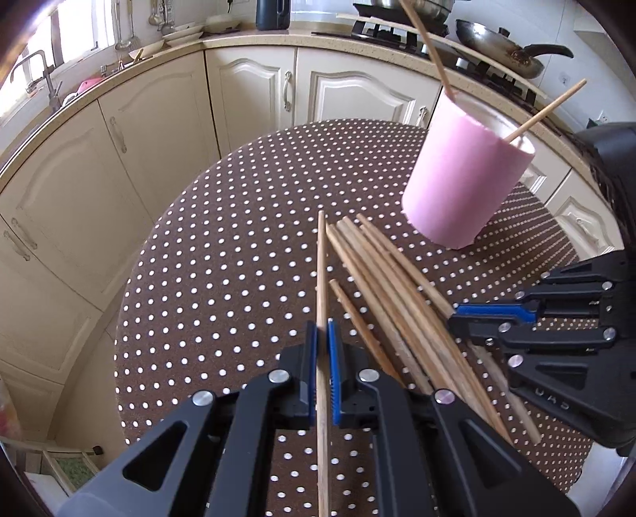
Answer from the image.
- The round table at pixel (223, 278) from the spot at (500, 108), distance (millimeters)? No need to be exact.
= 644
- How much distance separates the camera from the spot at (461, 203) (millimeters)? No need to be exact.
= 151
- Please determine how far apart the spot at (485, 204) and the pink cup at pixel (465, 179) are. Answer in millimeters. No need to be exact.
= 27
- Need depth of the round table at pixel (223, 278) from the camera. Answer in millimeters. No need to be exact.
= 159
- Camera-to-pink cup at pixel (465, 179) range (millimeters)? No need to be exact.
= 136
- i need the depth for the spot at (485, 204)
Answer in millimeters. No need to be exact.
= 144
